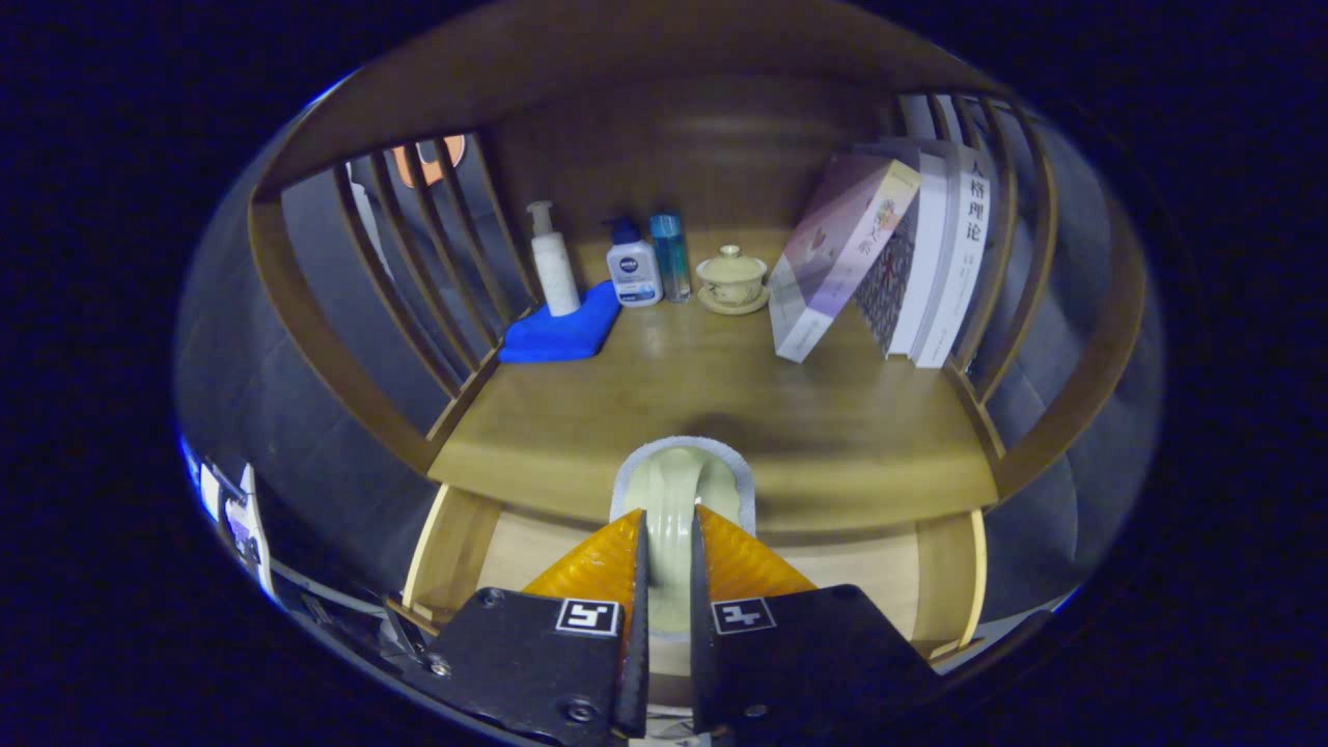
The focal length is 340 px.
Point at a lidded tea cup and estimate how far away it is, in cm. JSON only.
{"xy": [732, 280], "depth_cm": 34.4}
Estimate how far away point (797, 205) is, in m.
0.334
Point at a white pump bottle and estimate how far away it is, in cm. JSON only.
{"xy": [553, 268], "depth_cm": 39.4}
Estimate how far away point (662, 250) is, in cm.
37.5
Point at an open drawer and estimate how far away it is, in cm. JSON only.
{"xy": [519, 555], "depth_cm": 30.2}
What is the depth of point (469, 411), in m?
0.322
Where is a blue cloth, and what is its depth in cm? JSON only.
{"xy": [560, 330], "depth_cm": 37.4}
